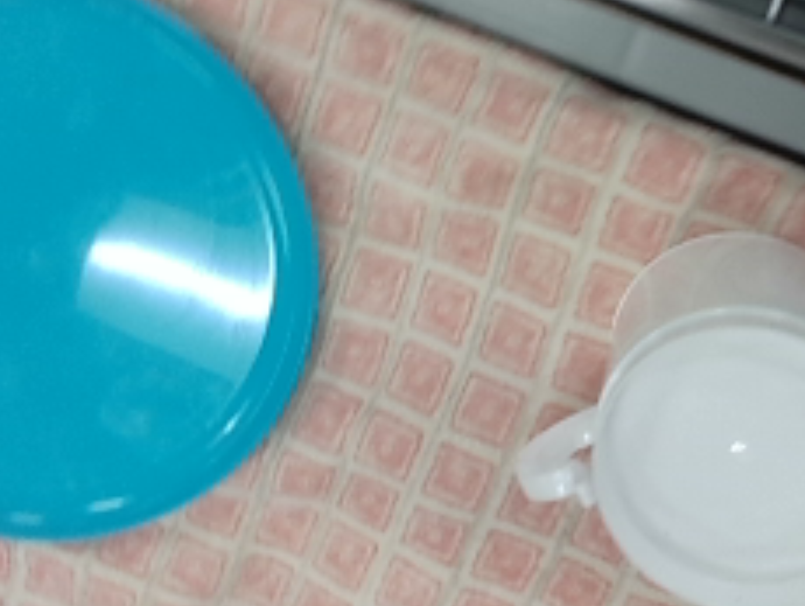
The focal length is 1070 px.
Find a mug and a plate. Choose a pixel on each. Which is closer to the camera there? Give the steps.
Mug: at (761, 464), depth: about 23.3 cm
Plate: at (103, 243), depth: about 31.2 cm
Comparison: 23.3 < 31.2
Closer to the camera: mug
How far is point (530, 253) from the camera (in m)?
0.305
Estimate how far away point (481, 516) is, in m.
0.316
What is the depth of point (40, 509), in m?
0.325
